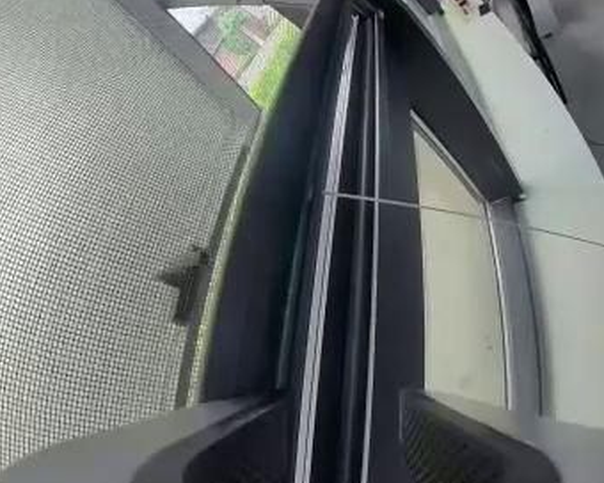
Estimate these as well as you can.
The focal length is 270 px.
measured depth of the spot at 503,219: 67.6 cm
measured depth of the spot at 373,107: 23.4 cm
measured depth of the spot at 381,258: 16.6 cm
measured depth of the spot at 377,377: 13.5 cm
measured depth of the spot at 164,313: 36.0 cm
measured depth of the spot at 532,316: 50.8 cm
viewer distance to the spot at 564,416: 37.3 cm
